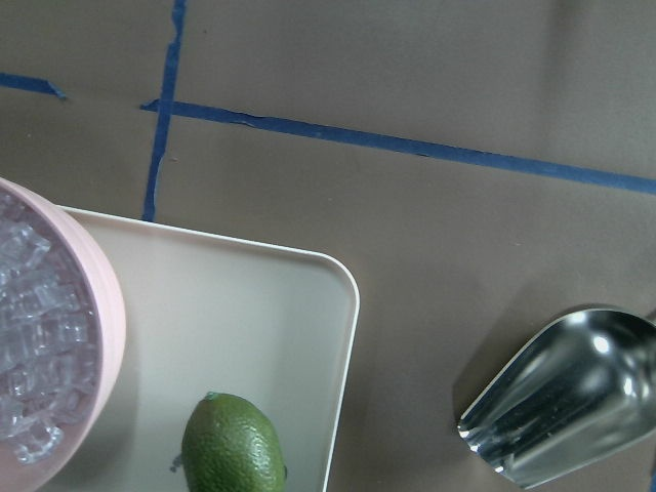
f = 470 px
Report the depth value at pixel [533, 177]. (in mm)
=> About 341 millimetres
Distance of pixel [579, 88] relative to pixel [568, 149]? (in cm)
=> About 4.3 centimetres
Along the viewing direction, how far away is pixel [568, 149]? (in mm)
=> About 338 millimetres
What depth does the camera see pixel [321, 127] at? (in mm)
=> About 346 millimetres
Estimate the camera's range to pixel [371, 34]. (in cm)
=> About 34.0 centimetres
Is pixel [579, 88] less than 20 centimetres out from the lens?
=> No
